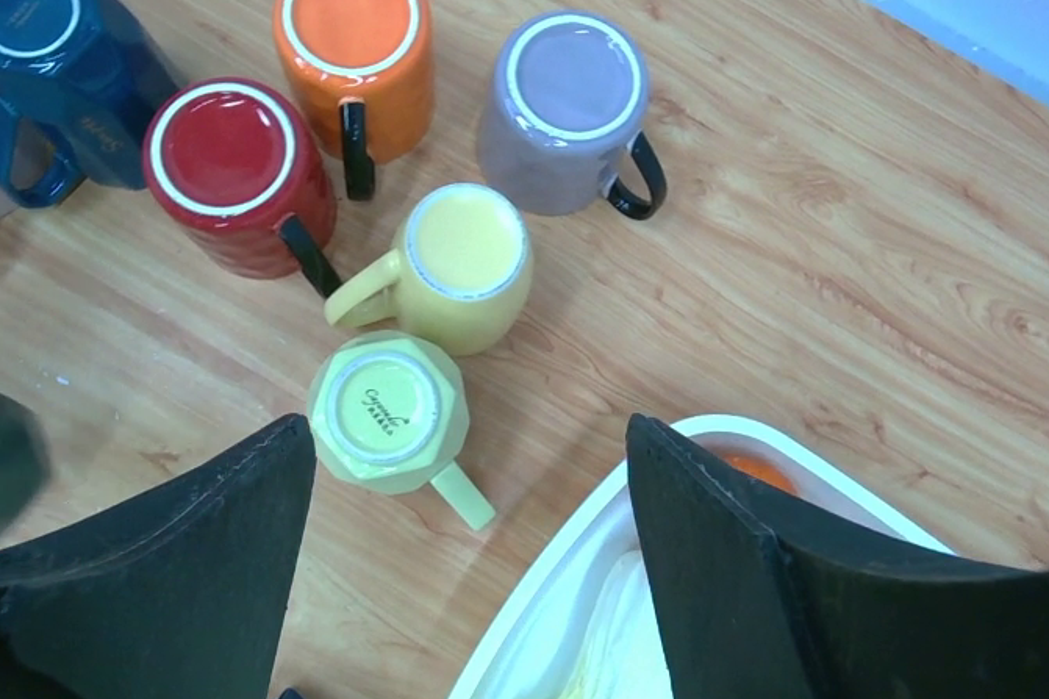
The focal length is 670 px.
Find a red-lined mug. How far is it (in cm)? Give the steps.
Pixel: (235, 169)
Edge pixels: (172, 98), (337, 274)
Size in pixels = √((337 − 172)² + (274 − 98)²) = 241 px
True size ≈ 11.7 cm
Depth = focal length × true size / size in pixels = 670 × 11.7 / 241 = 32.5 cm
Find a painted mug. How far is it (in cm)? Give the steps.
Pixel: (571, 86)
Edge pixels: (485, 109), (642, 117)
Size in pixels = √((642 − 485)² + (117 − 109)²) = 157 px
True size ≈ 8.3 cm
Depth = focal length × true size / size in pixels = 670 × 8.3 / 157 = 35.4 cm
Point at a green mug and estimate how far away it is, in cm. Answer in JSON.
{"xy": [386, 407], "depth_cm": 29.2}
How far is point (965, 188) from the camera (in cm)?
44.9
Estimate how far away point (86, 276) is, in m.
0.399
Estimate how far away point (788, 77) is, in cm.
45.1
